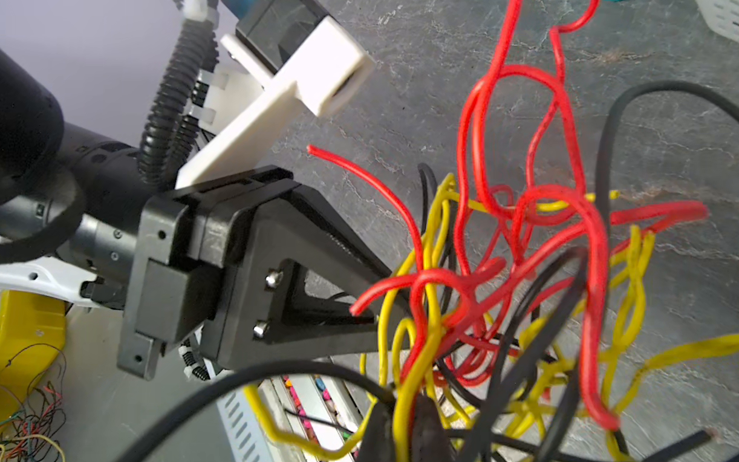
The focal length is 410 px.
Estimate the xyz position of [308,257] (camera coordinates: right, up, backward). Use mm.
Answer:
(-23, -9, -167)

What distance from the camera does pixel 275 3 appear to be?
14.7 cm

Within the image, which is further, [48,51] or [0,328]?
[0,328]

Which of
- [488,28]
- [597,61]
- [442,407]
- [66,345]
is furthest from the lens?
[66,345]

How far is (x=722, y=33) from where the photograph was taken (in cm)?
24.7

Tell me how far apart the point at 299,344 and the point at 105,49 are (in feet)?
1.772

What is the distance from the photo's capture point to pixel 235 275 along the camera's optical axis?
0.548 feet

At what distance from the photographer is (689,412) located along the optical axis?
0.758 ft

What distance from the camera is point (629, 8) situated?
0.995 feet

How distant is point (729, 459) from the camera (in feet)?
0.714

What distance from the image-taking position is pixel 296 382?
408 mm

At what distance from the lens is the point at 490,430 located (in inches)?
3.18

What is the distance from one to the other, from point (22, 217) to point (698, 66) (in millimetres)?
400

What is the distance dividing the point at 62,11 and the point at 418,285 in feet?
1.936

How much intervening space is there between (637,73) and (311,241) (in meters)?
0.284

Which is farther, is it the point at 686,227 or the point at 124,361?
the point at 686,227

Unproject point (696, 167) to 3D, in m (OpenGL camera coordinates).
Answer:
(0.219, 0.040, -0.254)

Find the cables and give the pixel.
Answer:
[522,274]
